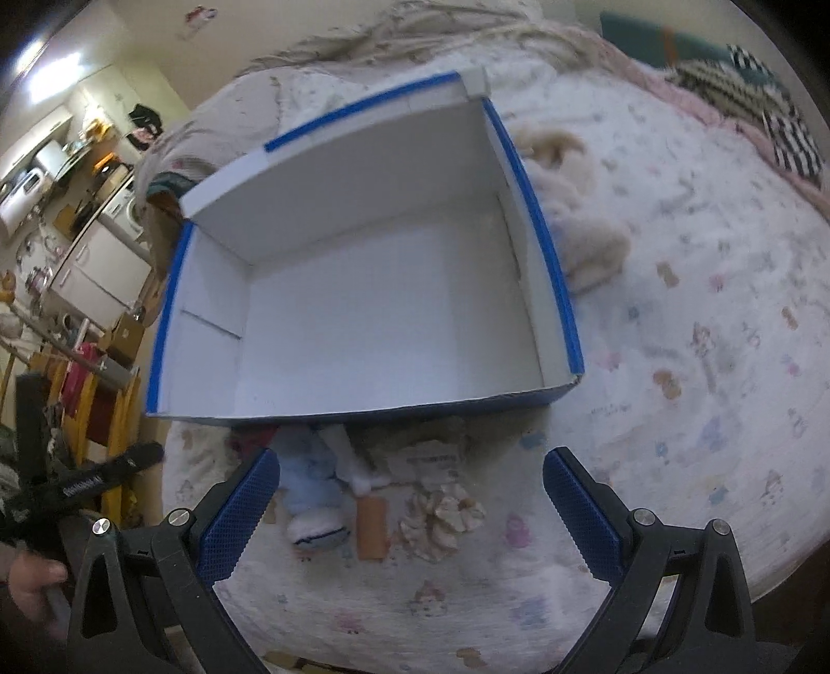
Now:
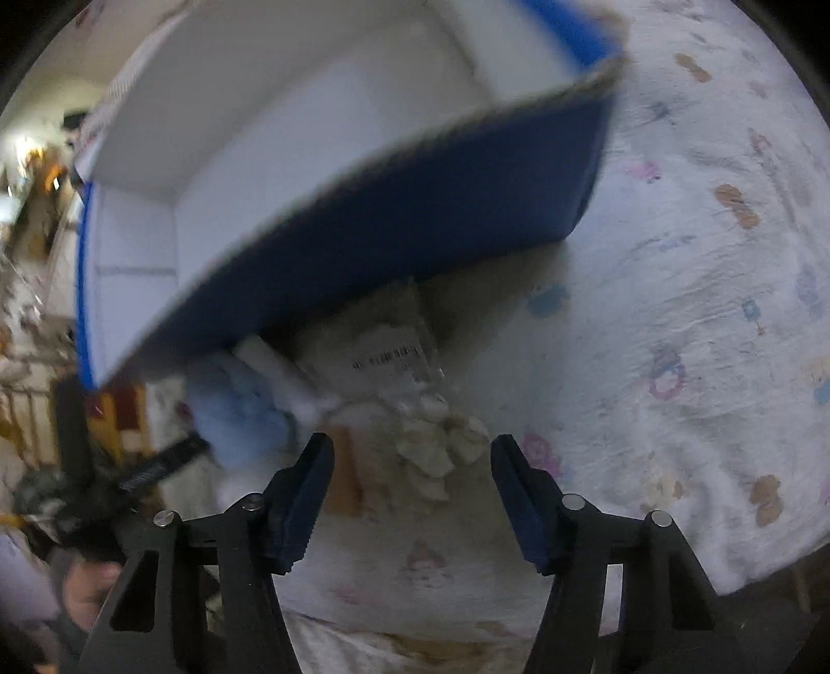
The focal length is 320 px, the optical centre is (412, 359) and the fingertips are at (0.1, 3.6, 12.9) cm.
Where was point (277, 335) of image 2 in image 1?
[353, 428]
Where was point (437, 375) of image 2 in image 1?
[461, 474]
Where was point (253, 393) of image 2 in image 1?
[324, 463]
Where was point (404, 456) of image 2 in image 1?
[428, 522]
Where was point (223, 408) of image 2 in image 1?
[300, 467]
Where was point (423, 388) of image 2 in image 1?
[451, 480]
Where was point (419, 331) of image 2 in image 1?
[459, 447]
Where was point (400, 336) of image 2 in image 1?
[446, 448]
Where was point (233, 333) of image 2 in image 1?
[323, 419]
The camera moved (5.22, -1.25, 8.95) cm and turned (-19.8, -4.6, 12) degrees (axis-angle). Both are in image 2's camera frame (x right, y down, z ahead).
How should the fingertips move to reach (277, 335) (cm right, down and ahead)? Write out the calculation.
In image 1: (353, 428)
Lens distortion: small
Without the rotation = (353, 428) rotated by (19.8, 4.6, -12) degrees = (384, 325)
Shift in x = 384 - 277 = 107 px
Pixels from centre = 384 - 412 = -28 px
Depth = (focal length * move right - pixels from centre * move ahead) / shift = (320 * 5.22 - (-28) * 8.95) / 107 = (1670.4 - (-250.6)) / 107 = 1921 / 107 = 18.0 cm
Right of the camera: about -8.1 cm
Down from the camera: about -1.5 cm
From the fingertips = (right, down, depth) - fingertips = (-8.1, -1.5, 18.0) - (0.1, 3.6, 12.9) = (-8.2, -5.1, 5.1) cm
Between the fingers? no
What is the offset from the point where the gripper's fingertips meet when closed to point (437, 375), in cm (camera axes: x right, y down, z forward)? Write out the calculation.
In image 1: (461, 474)
Lens distortion: too large to triangulate
Estimated depth: about 13.9 cm
Right of the camera = (x - centre x) * depth / focal length = (437 - 412) * 13.9 / 320 = 1.1 cm
Down from the camera = (y - centre y) * depth / focal length = (375 - 359) * 13.9 / 320 = 0.7 cm
From the fingertips = (right, down, depth) - fingertips = (1.1, 0.7, 13.9) - (0.1, 3.6, 12.9) = (1.0, -2.9, 1.0) cm
Between the fingers? no
